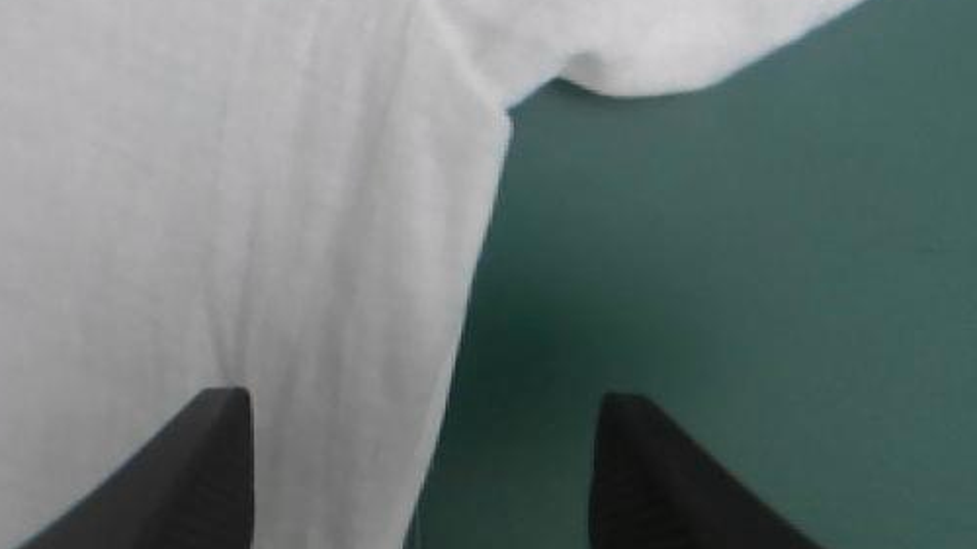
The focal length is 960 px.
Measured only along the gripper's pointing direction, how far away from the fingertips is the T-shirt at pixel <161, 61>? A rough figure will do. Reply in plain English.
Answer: The T-shirt at pixel <161, 61> lies ahead of the gripper tips, along the gripper axis, by 5 centimetres.
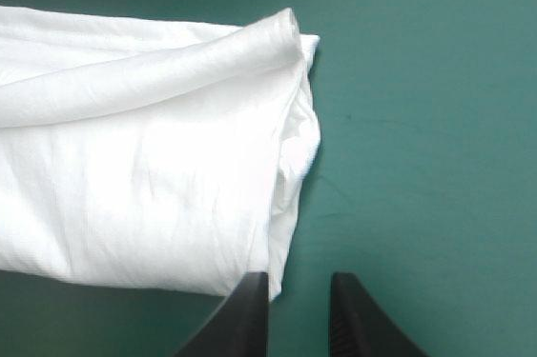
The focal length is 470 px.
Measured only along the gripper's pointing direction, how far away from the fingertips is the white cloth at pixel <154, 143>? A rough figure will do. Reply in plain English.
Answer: The white cloth at pixel <154, 143> lies ahead of the gripper tips, along the gripper axis, by 15 centimetres.
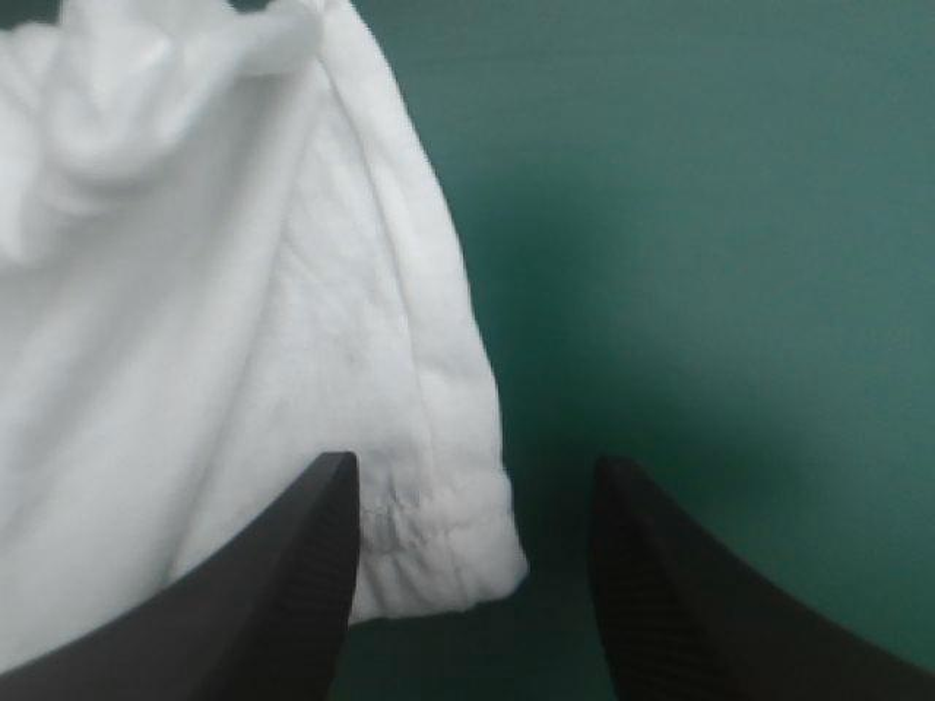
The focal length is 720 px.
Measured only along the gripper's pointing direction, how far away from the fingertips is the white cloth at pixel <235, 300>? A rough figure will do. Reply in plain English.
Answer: The white cloth at pixel <235, 300> lies ahead of the gripper tips, along the gripper axis, by 2 centimetres.
